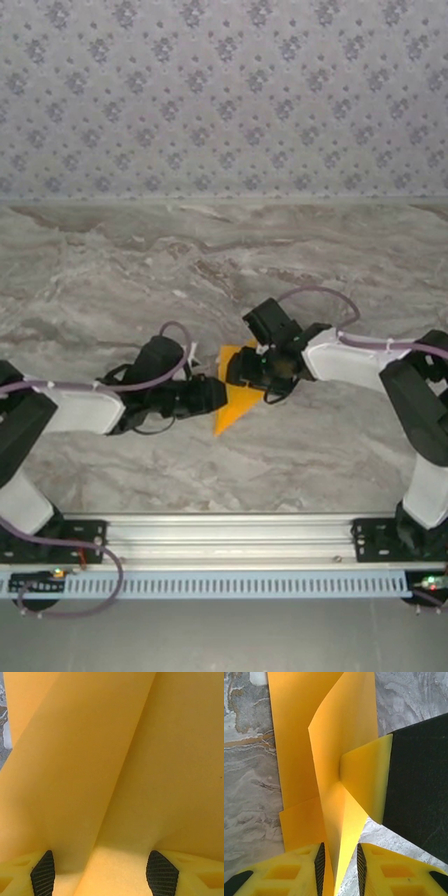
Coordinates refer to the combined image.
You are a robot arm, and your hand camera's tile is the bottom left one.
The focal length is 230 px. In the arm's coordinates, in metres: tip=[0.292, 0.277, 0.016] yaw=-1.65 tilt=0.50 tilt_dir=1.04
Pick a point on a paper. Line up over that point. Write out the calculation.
Paper: at (194, 750)
Spot straight below the gripper: (105, 859)
Offset right in the picture ≈ 0.030 m
Offset up in the picture ≈ 0.046 m
Picture right, in the arm's axes = (cos(yaw), sin(yaw)) = (cos(-1.65), sin(-1.65)) = (-0.079, -0.997)
Picture up, in the arm's axes = (-sin(yaw), cos(yaw)) = (0.997, -0.079)
Move = offset right * picture right + offset up * picture up = 0.030 * (-0.079, -0.997) + 0.046 * (0.997, -0.079) = (0.043, -0.034) m
New position = tip + move = (0.292, 0.277) + (0.043, -0.034) = (0.335, 0.243) m
Distance to move = sqrt(0.043^2 + (-0.034)^2) = 0.055 m
Lined up before the move (within 0.02 m)? 0.055 >= 0.02, so no
